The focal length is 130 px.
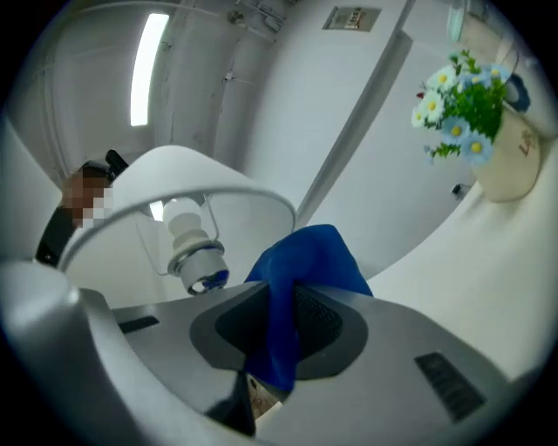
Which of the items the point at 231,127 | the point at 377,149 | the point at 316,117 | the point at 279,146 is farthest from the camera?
the point at 231,127

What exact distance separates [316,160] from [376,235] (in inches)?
38.99

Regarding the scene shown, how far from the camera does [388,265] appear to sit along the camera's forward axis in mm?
1159

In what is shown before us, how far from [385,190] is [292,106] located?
1.33 meters

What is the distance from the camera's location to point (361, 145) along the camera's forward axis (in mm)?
1032

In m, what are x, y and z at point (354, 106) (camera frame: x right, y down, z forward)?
(0.623, -0.951, 0.832)

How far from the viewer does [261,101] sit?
1.52 meters

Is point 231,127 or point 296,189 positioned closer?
point 296,189

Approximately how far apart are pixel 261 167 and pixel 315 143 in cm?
95.3

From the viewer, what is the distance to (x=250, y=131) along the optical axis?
6.087 feet

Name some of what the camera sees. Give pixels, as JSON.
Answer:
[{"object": "blue cloth", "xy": [305, 258]}, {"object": "bulb socket", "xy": [196, 253]}]

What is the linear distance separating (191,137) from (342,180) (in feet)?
7.82

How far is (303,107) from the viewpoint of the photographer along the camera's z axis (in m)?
1.15

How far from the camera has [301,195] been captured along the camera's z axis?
155.3 centimetres

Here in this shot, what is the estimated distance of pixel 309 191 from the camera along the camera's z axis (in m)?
1.46

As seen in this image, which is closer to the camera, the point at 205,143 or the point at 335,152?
the point at 335,152

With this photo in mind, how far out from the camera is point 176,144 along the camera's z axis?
1.67 meters

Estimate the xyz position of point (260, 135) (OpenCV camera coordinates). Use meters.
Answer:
(-0.303, -1.216, 1.730)
